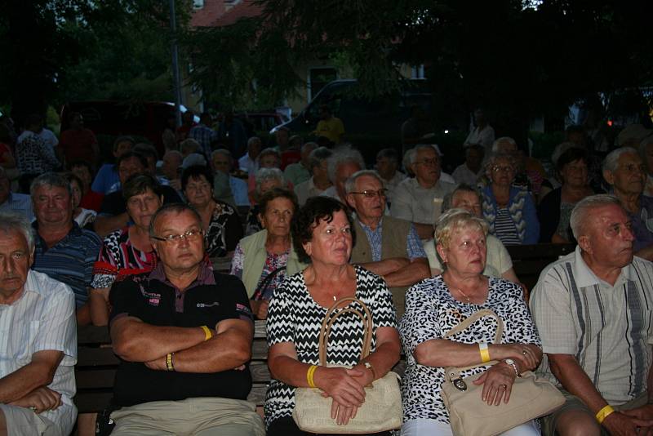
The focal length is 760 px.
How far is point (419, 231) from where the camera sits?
6.73 m

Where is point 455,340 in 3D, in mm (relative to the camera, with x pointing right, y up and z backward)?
(712, -672, -4184)

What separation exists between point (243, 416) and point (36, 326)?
127 cm

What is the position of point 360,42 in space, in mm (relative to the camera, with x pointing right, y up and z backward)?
(316, 1642, -7094)

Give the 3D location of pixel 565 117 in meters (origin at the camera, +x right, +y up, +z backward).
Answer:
(3.15, 1.32, -10.02)

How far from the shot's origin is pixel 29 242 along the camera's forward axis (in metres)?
4.38

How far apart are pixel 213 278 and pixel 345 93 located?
374 centimetres

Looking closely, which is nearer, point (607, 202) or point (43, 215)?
point (607, 202)

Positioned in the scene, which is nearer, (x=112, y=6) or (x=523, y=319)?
(x=523, y=319)

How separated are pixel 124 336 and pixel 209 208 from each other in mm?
2946

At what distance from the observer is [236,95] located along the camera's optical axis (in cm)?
724

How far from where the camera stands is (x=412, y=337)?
165 inches

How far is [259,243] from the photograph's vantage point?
18.3 ft

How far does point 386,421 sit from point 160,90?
4290 mm

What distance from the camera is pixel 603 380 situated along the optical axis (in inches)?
174

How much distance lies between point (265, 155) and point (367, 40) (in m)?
3.50

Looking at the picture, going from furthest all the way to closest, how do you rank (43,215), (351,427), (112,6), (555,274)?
(112,6), (43,215), (555,274), (351,427)

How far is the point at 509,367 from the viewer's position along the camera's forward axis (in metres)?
3.97

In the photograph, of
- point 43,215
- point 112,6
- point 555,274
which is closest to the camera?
point 555,274

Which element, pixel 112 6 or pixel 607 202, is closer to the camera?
pixel 607 202

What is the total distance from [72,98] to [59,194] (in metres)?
34.9

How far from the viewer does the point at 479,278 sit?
14.5ft

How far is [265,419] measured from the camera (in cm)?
427
